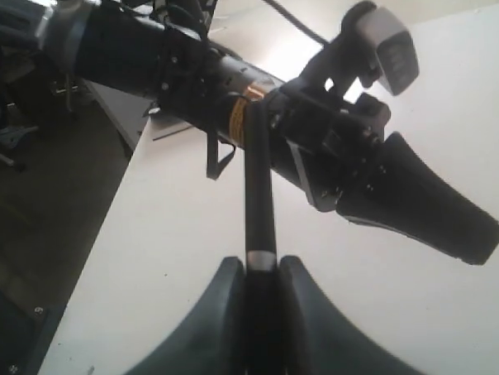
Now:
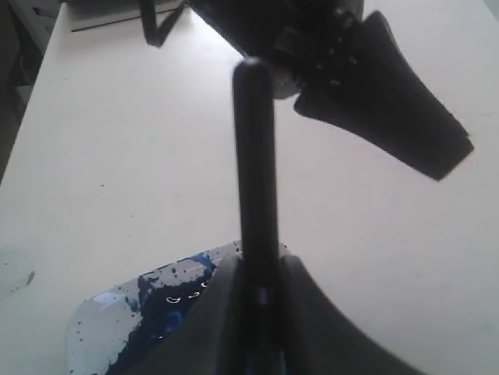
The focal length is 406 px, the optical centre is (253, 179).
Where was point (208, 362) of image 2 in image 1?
on the gripper
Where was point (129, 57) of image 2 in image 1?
[199, 155]
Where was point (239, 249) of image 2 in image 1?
hidden
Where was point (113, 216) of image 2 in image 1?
[172, 305]
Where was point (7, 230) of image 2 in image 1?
[76, 324]
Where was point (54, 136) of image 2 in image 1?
[129, 231]
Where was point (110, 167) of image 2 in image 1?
[173, 256]
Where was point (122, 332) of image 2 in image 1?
out of view
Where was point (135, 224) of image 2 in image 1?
hidden
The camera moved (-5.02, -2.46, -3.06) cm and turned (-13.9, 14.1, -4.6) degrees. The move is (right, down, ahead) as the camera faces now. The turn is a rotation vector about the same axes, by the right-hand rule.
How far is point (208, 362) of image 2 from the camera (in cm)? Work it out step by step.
Match in image 1: it moves with the camera, so can't triangulate
Depth: about 6.9 cm
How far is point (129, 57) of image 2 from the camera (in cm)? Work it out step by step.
Match in image 1: (199, 155)
Lens distortion: small
Corrected for the turn = (199, 155) rotated by (13.9, -14.1, 4.6) degrees = (92, 38)
Shift in x = 92 - 129 = -37 px
Pixels from centre = 92 - 253 = -161 px
Depth = (focal length * move right - pixels from centre * move ahead) / shift = (406 * (-5.02) - (-161) * (-3.06)) / (-37) = (-2038.12 - 492.66) / (-37) = -2530.78 / (-37) = 68.4 cm
